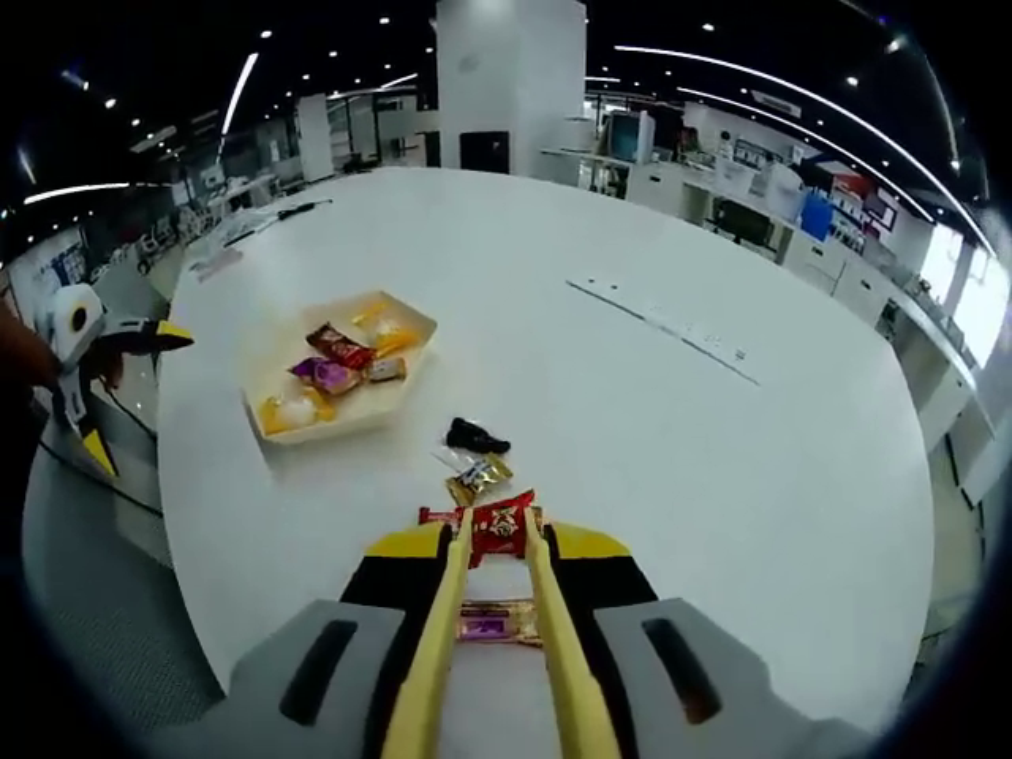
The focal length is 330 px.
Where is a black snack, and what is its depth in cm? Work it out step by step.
Position in the image: (465, 435)
Opposite edges: (450, 430), (505, 453)
Size in pixels = √((505 − 450)² + (453 − 430)²) = 60 px
True size ≈ 4.8 cm
Depth = focal length × true size ÷ size in pixels = 330 × 4.8 ÷ 60 = 26.4 cm
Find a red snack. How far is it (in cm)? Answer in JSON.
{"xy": [328, 340], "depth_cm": 33.1}
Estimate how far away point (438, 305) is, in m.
0.410
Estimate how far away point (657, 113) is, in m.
2.643
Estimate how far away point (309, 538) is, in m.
0.197
